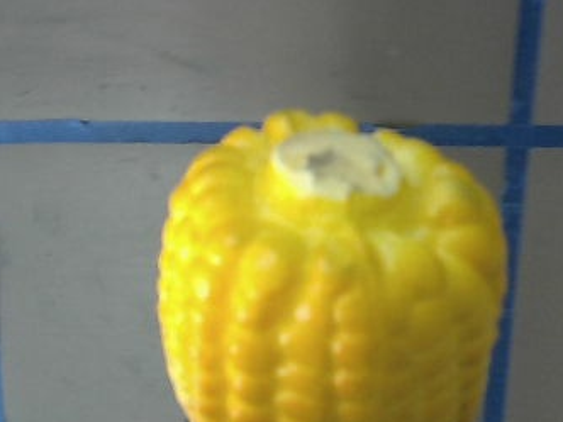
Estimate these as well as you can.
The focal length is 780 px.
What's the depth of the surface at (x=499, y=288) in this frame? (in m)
0.104m

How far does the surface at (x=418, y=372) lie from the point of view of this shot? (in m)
0.099m

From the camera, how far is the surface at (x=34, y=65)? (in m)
0.318m

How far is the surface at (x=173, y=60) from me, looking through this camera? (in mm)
316mm

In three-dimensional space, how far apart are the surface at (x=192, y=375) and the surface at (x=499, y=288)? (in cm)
4.1cm

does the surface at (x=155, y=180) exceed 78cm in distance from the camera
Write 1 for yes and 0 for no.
0

